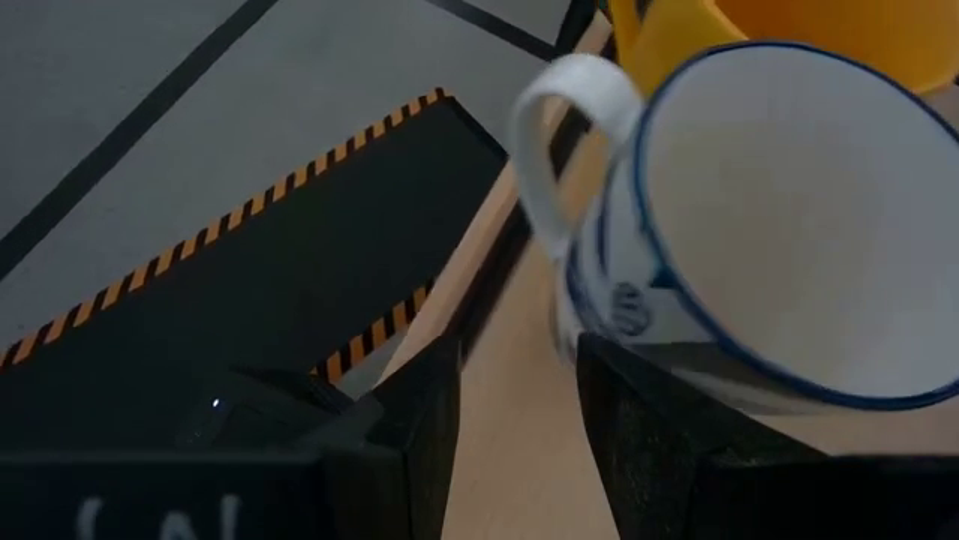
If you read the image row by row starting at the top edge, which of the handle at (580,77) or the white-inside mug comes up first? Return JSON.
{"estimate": "the handle"}

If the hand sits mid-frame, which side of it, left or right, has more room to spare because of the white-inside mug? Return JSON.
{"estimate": "left"}

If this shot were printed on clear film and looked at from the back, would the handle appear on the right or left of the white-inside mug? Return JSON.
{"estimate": "right"}

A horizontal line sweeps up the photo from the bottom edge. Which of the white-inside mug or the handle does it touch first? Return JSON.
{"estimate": "the white-inside mug"}

